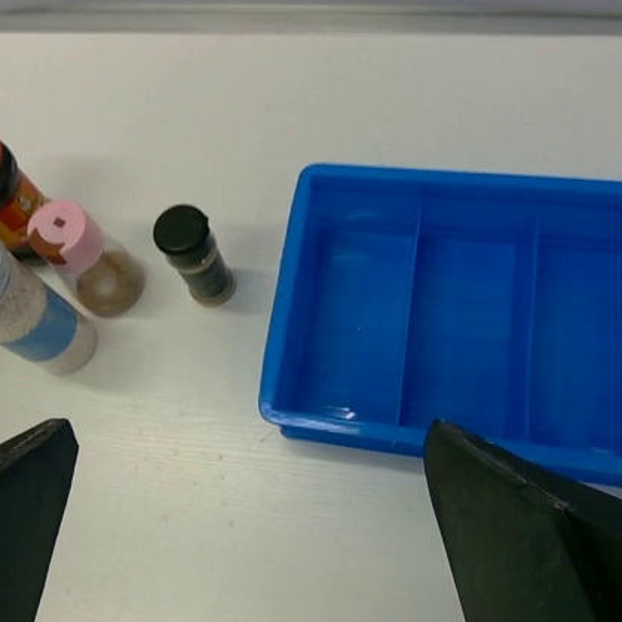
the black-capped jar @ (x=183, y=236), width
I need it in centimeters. 3.5 cm
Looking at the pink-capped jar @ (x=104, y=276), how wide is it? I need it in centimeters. 4.6 cm
